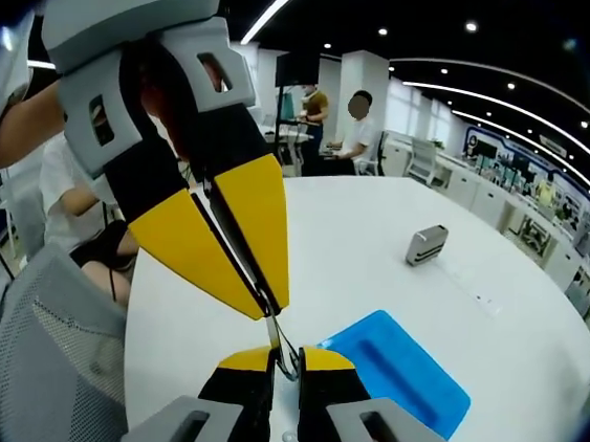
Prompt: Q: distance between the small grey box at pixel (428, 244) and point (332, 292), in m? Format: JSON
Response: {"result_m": 0.220}

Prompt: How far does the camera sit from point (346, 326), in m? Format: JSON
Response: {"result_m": 0.267}

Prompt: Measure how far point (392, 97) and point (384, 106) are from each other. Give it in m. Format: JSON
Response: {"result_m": 1.130}

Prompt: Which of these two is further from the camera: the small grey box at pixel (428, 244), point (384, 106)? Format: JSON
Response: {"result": "point (384, 106)"}

